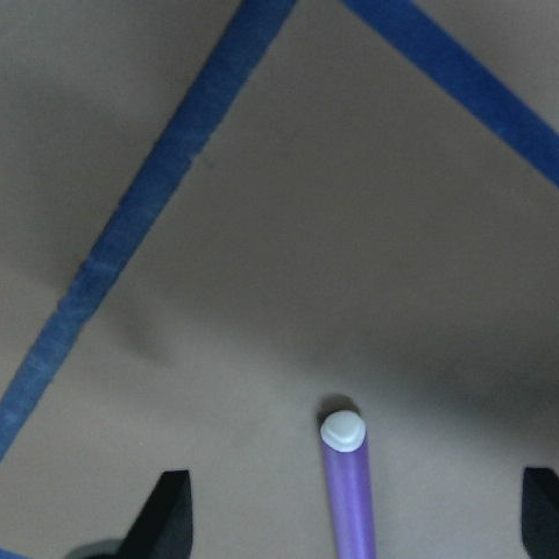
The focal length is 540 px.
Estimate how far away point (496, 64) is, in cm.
13.2
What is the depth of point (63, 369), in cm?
17.1
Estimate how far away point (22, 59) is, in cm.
12.6
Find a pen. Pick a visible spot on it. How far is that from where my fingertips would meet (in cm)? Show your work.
Where the fingertips would meet: at (358, 475), depth ≈ 16.0 cm
Pen: at (346, 495), depth ≈ 19.5 cm
Ahead = object depth - fingertip depth = 19.5 - 16.0 = 3.5 cm
Right of the fingertips ≈ -0.2 cm
Down from the fingertips ≈ 2.0 cm
Straight-line distance = sqrt(ahead^2 + right^2 + down^2) = sqrt(3.5^2 + (-0.2)^2 + 2.0^2) = 4.0 cm
